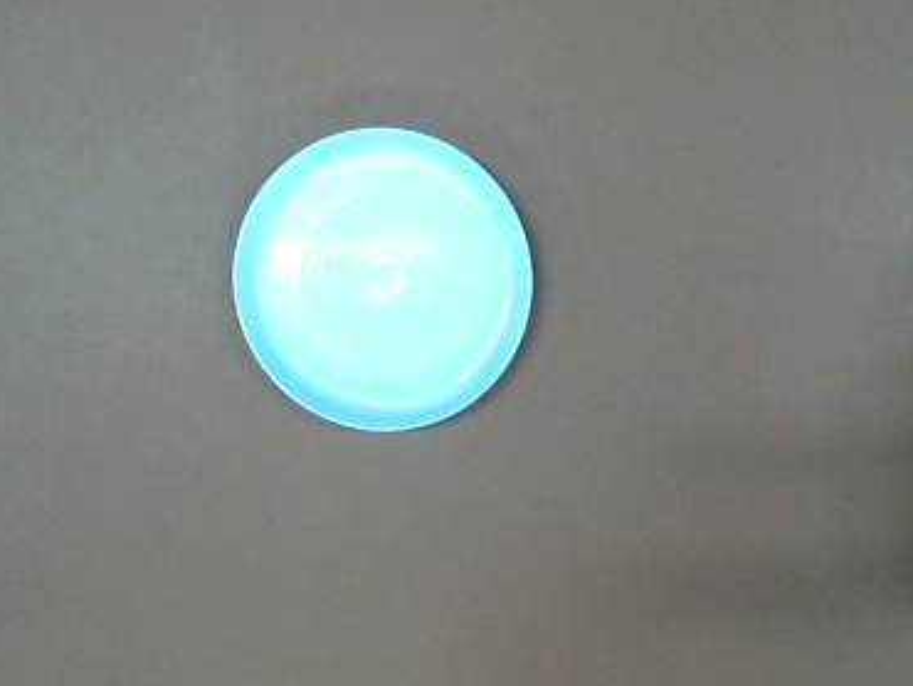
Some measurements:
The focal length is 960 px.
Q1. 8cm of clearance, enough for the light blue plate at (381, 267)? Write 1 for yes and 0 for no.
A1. 0

